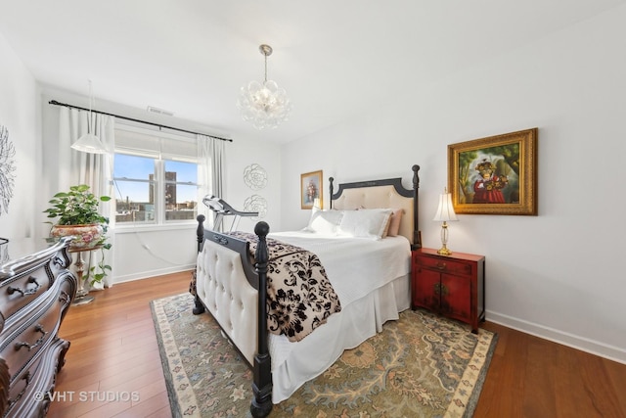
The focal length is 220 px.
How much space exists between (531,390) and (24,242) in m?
3.41

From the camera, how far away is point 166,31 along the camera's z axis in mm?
1906

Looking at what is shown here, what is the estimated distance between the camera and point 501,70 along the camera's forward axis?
220cm

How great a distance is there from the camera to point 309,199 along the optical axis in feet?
14.5

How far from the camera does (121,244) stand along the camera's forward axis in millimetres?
3381

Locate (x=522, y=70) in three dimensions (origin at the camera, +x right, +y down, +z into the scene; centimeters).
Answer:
(196, -129, 209)

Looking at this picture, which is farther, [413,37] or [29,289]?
[413,37]

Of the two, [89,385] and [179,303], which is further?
[179,303]

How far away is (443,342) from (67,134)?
16.1ft

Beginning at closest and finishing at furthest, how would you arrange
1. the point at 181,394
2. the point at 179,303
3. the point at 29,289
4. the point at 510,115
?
1. the point at 29,289
2. the point at 181,394
3. the point at 510,115
4. the point at 179,303

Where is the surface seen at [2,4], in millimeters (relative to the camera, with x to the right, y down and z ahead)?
(-2292, -1509, 1649)

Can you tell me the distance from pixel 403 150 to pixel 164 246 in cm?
402

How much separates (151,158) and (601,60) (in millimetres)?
5303

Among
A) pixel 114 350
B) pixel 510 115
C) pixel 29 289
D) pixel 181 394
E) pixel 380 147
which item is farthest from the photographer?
pixel 380 147

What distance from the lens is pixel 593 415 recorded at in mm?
1241

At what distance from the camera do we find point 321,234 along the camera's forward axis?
2.96 m

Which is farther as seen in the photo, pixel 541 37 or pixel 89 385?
pixel 541 37

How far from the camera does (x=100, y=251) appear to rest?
122 inches

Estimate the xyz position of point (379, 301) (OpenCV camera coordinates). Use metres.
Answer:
(0.62, 0.87, 2.11)

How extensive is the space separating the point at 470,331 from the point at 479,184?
142 centimetres

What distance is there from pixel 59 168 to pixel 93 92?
107 centimetres

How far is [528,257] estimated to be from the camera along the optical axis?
207 cm

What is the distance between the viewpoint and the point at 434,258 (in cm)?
225
